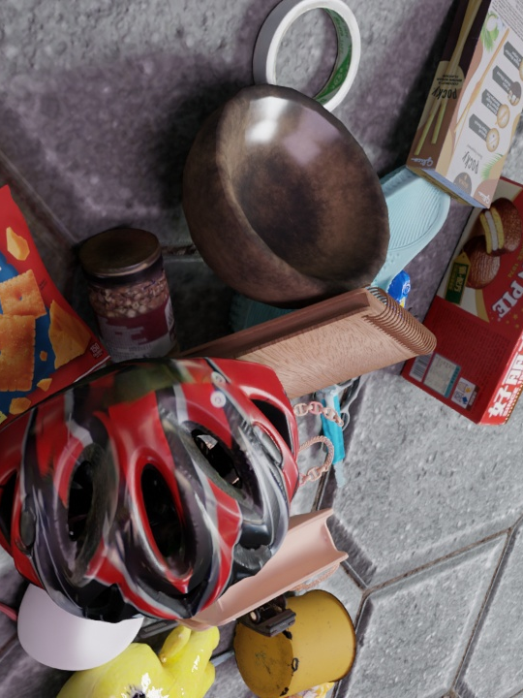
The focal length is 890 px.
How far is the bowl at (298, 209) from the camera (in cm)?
64.0
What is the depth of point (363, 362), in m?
0.90
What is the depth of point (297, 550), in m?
0.78
